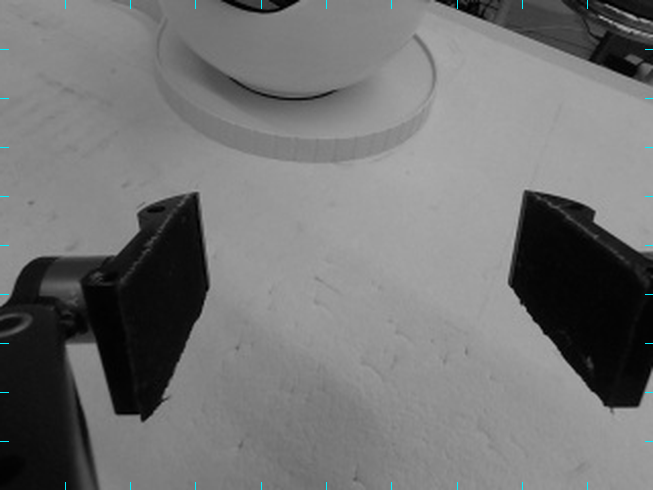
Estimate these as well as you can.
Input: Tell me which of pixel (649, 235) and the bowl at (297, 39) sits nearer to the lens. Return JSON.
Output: {"value": "bowl at (297, 39)"}
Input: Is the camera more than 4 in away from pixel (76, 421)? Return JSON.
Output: {"value": false}
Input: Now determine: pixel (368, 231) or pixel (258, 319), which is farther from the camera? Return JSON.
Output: {"value": "pixel (368, 231)"}
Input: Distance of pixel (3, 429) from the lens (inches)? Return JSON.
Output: {"value_in": 1.9}
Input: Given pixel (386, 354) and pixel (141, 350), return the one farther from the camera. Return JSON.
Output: {"value": "pixel (386, 354)"}
